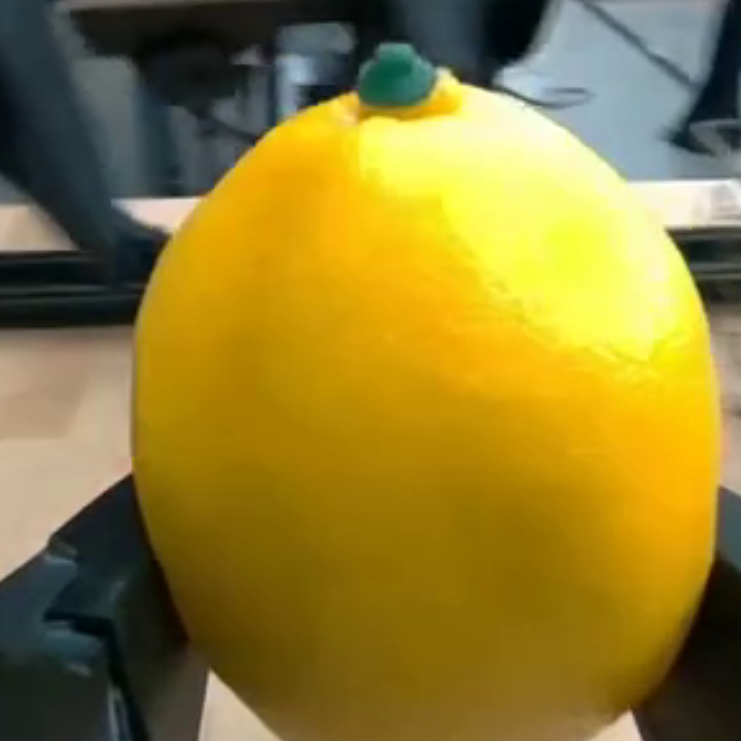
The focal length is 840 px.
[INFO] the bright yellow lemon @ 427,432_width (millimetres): 56
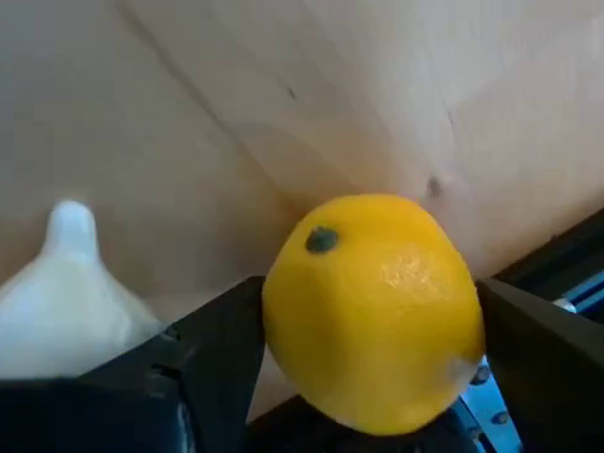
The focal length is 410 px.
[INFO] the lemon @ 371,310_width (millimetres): 47
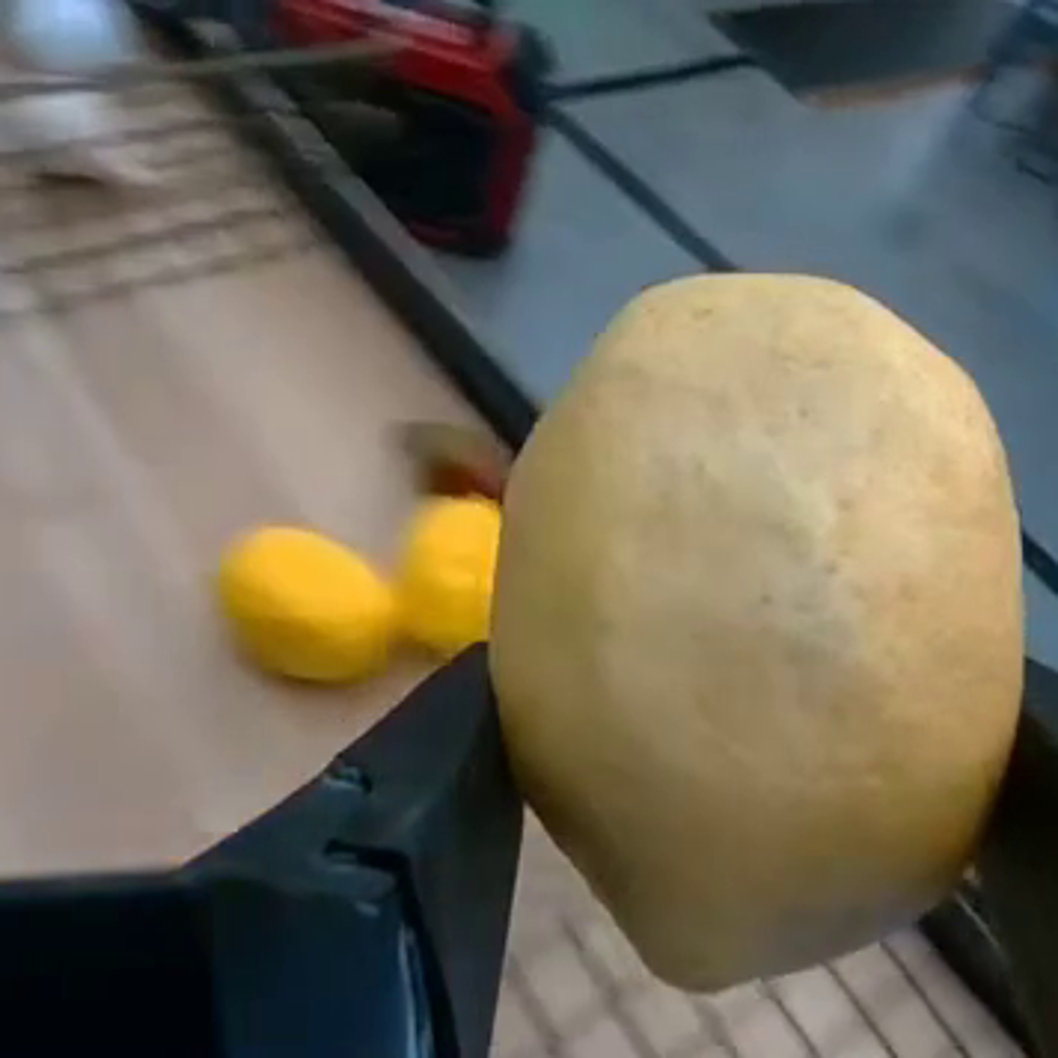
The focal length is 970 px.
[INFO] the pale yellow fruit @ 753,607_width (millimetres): 49
